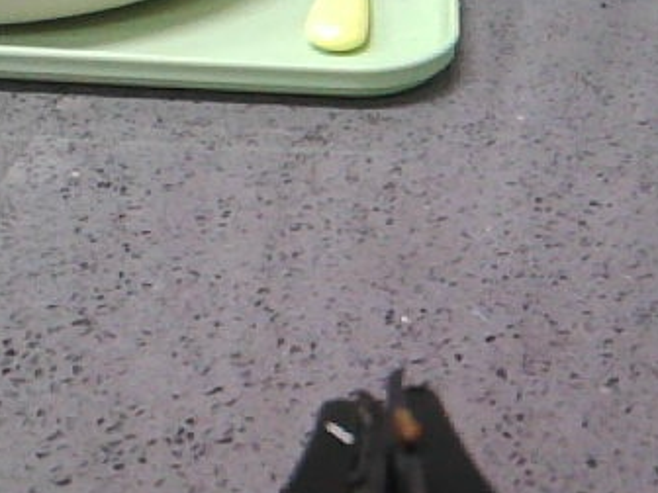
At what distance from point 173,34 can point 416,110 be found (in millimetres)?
101

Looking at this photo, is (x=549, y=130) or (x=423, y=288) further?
(x=549, y=130)

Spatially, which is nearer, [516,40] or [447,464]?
[447,464]

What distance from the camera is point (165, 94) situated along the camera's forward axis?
12.56 inches

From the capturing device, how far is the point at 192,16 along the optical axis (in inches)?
14.43

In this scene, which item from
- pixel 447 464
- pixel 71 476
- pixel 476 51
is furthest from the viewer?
pixel 476 51

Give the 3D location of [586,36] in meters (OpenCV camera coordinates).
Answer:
(0.097, -0.079, 0.357)

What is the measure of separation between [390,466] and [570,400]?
4.64 inches

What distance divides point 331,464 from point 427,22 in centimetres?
28.9

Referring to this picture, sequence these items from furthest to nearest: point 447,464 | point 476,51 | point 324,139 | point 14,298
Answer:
point 476,51
point 324,139
point 14,298
point 447,464

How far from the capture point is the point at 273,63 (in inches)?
11.97

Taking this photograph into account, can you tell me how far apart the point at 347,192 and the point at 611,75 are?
12.0cm

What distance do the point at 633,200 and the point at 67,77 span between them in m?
0.183

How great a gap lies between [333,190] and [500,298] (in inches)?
2.46

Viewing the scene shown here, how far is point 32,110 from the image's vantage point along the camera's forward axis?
310mm

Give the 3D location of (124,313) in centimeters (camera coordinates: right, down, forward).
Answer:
(-4.7, 1.6, 22.7)

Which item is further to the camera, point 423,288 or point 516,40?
point 516,40

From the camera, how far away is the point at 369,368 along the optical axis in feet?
0.695

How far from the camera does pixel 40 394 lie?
0.207 metres

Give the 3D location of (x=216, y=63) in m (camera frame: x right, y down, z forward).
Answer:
(-0.036, -0.058, 0.305)

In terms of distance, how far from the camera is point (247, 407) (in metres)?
0.202

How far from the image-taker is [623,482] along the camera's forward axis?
0.610 feet

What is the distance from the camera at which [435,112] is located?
30.9 cm
